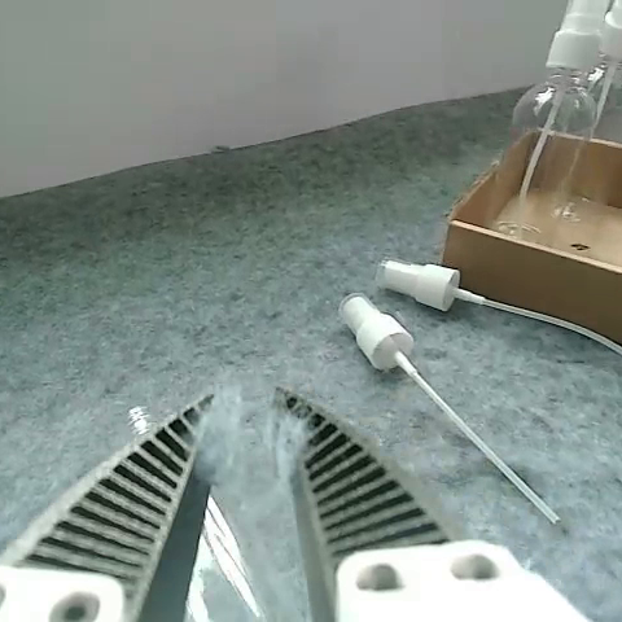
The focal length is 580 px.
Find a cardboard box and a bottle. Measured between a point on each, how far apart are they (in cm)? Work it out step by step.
Cardboard box: pixel (599, 277), depth ≈ 28.2 cm
Bottle: pixel (559, 106), depth ≈ 30.9 cm
Difference in the image plane ≈ 9.2 cm
Depth difference = 30.9 - 28.2 = 2.7 cm
Total distance = √(difference in the image plane² + depth difference²) = √(9.2² + 2.7²) = 9.6 cm
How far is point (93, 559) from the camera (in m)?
0.085
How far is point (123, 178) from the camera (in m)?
0.455
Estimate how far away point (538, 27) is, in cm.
55.6
